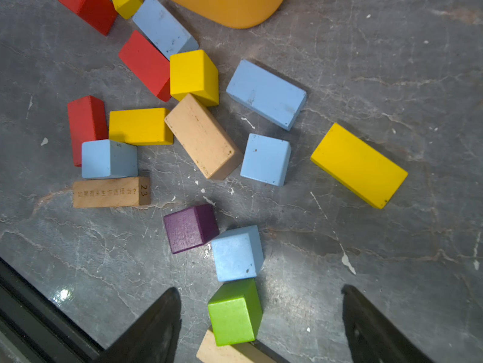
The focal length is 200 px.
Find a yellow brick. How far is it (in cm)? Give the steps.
Location: (362, 169)
Edges: (322, 140), (394, 192)
Span in the image = √((394 - 322)² + (192 - 140)²) = 89 px
Actual span ≈ 6.0 cm
Distance = focal length · actual span / span in the image = 200 · 6.0 / 89 = 13.5 cm
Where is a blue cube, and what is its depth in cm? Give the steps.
Location: (267, 153)
Edges: (244, 154), (287, 164)
Span in the image = √((287 - 244)² + (164 - 154)²) = 44 px
Actual span ≈ 3.1 cm
Distance = focal length · actual span / span in the image = 200 · 3.1 / 44 = 14.1 cm
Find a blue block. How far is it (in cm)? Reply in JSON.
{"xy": [237, 251], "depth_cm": 14.6}
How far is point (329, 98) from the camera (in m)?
0.165
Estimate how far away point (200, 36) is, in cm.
19.0
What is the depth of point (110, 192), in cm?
18.7
